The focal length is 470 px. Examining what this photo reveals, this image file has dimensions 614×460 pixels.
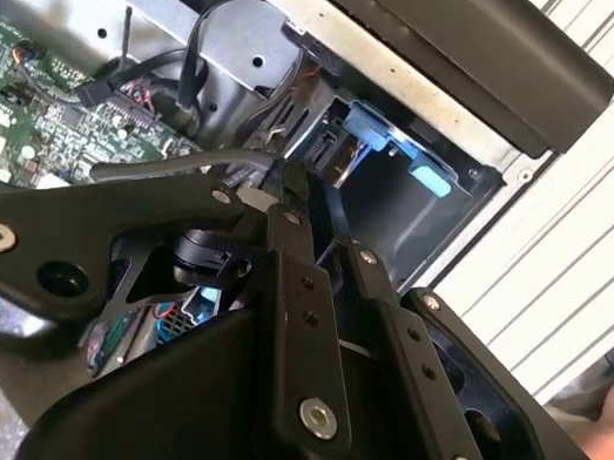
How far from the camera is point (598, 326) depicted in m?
0.41

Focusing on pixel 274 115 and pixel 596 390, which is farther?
pixel 596 390

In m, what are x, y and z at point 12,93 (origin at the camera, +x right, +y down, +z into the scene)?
(-0.181, -0.084, 0.272)

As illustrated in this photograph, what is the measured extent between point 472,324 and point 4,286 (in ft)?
1.29

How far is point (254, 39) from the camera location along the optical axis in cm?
20.5

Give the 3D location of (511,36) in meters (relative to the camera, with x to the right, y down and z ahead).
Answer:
(0.064, -0.060, 0.146)

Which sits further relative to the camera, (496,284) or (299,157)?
(496,284)

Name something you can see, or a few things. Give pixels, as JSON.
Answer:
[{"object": "grey cable", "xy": [168, 167]}]

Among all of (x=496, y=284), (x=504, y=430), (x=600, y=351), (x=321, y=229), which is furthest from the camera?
(x=600, y=351)

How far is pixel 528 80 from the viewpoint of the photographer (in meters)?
0.15

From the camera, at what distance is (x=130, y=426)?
58 mm

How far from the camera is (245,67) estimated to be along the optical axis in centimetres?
21.0

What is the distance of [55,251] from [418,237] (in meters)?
0.17

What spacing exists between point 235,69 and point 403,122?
0.09 meters

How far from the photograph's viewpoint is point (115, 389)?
62 mm

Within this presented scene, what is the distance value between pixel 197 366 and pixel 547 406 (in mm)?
699

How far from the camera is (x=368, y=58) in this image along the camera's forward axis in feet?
0.48

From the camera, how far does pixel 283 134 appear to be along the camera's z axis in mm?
204
